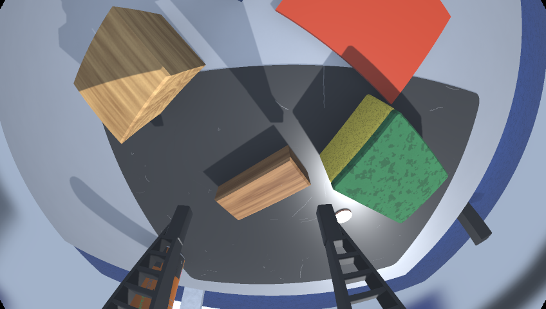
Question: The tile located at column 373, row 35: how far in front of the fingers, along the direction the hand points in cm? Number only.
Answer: 4.3

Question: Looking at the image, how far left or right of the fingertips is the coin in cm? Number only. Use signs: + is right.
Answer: 8.4

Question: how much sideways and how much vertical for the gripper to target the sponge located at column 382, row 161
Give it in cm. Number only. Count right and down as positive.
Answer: (7.6, -2.8)

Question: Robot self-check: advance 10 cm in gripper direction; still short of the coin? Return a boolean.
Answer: False

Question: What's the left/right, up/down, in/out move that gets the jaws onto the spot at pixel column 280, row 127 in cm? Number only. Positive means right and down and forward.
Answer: (1.8, -3.1, 4.7)

